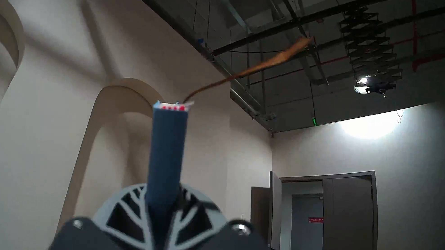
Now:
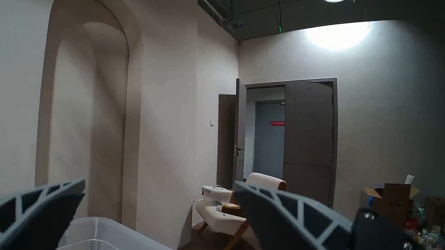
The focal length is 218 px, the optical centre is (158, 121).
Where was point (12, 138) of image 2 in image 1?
[36, 214]
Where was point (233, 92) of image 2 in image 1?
[267, 185]
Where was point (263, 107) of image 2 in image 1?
[300, 202]
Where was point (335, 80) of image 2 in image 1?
[373, 173]
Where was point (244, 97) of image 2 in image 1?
[279, 191]
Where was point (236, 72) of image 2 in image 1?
[270, 164]
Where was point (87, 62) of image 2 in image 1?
[121, 148]
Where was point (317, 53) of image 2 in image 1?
[353, 146]
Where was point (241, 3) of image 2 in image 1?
[274, 96]
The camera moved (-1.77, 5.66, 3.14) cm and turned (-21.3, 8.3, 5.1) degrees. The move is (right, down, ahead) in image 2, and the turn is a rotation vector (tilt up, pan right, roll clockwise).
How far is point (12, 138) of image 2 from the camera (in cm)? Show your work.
In image 1: (36, 214)
Lens distortion: too large to triangulate
Depth ≈ 105.2 cm
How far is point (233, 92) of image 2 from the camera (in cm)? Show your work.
In image 1: (267, 185)
Lens distortion: small
Without the rotation = (267, 185) rotated by (21.3, -8.3, -5.1) degrees = (229, 93)
Shift in x = 229 - 233 = -4 px, too small to triangulate
Depth ≈ 381.5 cm
